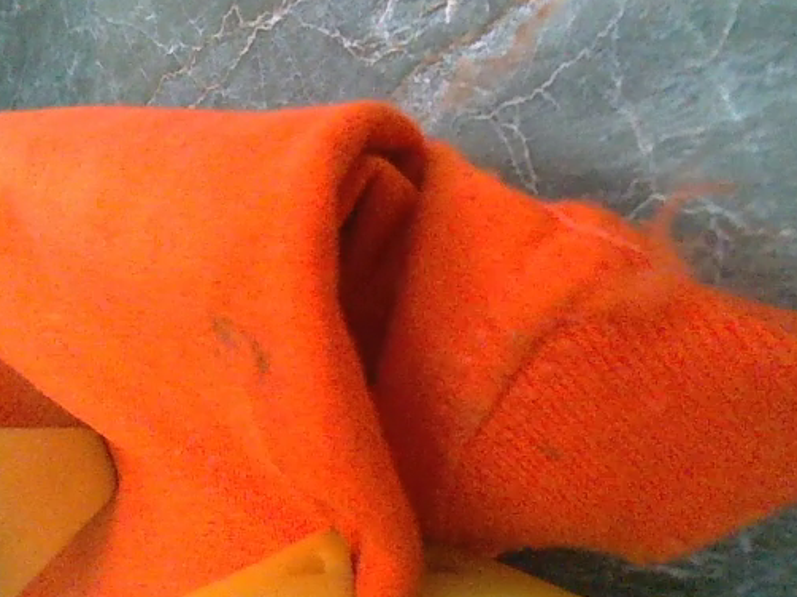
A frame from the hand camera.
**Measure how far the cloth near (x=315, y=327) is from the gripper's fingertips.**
It measures 4.3 cm.

